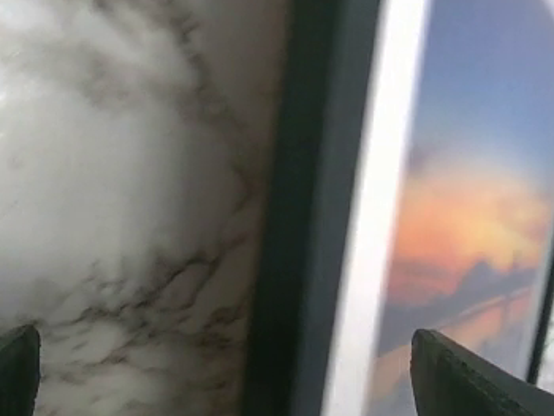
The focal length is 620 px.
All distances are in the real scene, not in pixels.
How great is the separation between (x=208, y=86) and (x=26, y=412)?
0.121 m

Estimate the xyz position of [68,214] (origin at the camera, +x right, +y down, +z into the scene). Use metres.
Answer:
(-0.060, 0.002, 0.177)

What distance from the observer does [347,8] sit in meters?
0.155

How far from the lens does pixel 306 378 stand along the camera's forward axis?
6.32 inches

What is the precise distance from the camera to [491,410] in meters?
0.099

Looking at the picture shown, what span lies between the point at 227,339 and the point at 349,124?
0.110 m

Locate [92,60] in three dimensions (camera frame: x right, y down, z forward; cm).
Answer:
(-5.2, -4.1, 17.7)

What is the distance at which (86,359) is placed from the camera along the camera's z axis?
0.188m

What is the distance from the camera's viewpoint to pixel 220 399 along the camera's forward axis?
23.8 cm

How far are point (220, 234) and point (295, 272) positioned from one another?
73mm

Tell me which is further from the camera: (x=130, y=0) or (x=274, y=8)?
(x=274, y=8)

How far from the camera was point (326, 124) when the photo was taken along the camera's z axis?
155 mm

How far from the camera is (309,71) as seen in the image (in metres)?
0.158

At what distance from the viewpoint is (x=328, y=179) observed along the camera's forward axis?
158 millimetres

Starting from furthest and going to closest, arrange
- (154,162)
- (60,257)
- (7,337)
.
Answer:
(154,162)
(60,257)
(7,337)

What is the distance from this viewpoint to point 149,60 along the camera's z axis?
7.56 inches

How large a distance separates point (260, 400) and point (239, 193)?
3.56 inches

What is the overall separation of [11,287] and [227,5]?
0.115 metres

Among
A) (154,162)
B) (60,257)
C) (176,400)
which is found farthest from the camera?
(176,400)

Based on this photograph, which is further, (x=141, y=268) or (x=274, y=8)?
(x=274, y=8)

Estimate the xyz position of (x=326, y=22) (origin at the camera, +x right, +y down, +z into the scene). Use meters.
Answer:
(0.012, -0.045, 0.156)

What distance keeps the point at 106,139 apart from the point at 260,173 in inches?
2.74

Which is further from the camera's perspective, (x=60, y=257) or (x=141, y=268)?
(x=141, y=268)
